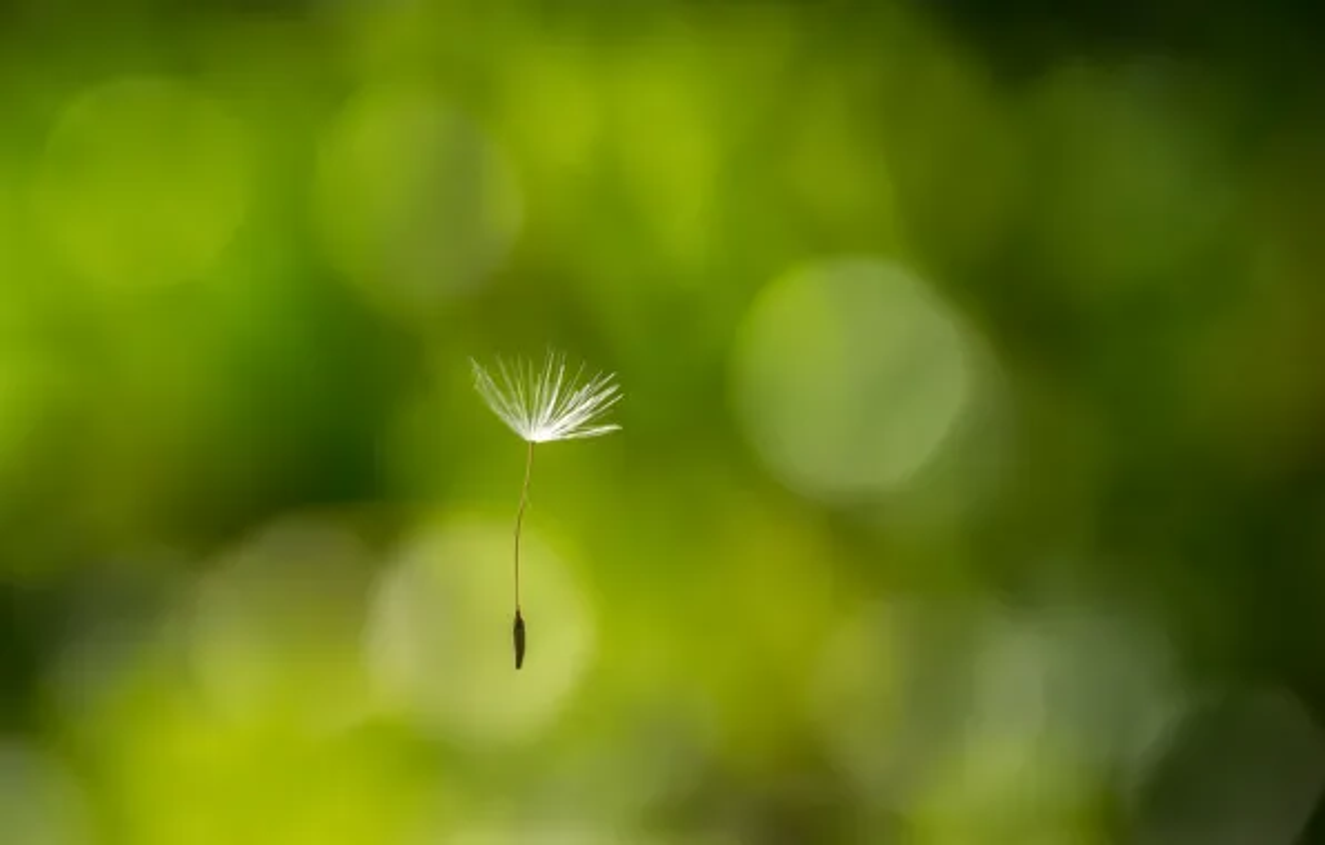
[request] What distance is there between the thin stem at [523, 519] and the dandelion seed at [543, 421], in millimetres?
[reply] 9 mm
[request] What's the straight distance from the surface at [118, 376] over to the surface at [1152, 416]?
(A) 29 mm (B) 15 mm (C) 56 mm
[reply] (C)
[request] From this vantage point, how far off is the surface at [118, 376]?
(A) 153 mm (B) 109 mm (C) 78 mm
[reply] (B)
